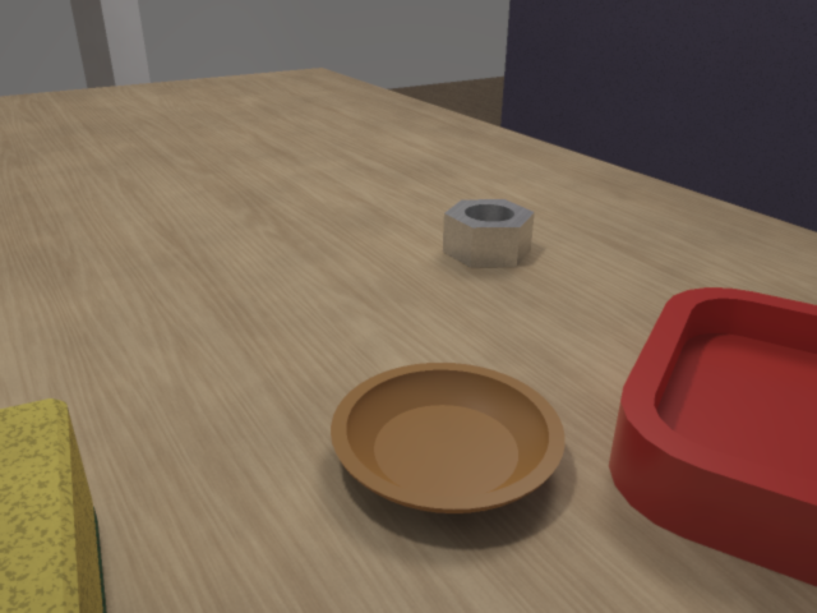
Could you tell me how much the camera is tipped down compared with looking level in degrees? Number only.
28
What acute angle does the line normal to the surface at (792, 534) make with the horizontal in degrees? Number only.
0
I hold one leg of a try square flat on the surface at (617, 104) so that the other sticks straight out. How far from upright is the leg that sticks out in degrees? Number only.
90
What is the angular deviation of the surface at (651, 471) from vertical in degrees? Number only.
0
